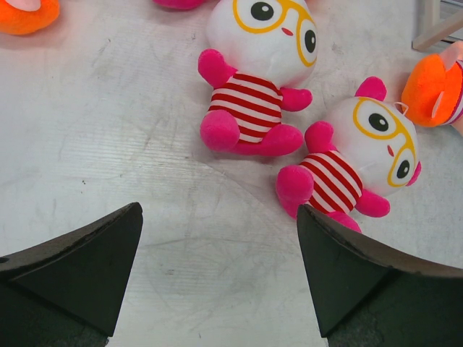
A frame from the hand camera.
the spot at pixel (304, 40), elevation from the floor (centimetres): 8.2
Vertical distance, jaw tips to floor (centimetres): 18.3
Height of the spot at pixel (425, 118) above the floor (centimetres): 4.4
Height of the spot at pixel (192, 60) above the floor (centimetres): 0.0
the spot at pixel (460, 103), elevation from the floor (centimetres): 6.6
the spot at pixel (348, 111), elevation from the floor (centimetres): 6.2
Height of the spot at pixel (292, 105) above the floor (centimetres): 4.5
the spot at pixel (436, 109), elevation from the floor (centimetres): 5.9
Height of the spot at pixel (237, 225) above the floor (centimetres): 0.0
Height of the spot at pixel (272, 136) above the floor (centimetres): 5.2
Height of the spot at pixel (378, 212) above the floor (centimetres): 5.9
